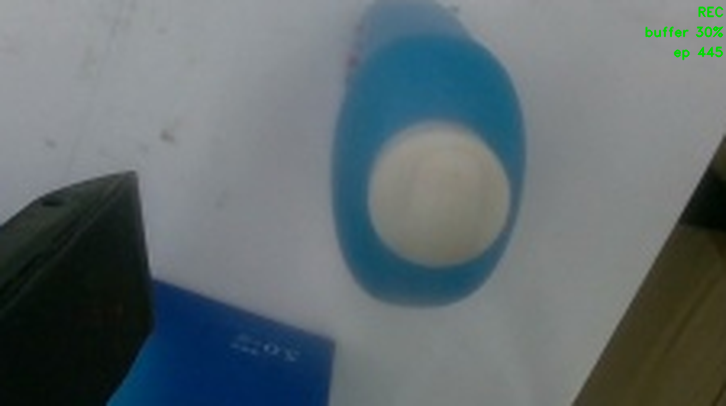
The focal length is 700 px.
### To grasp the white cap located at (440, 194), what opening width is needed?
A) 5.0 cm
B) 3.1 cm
B

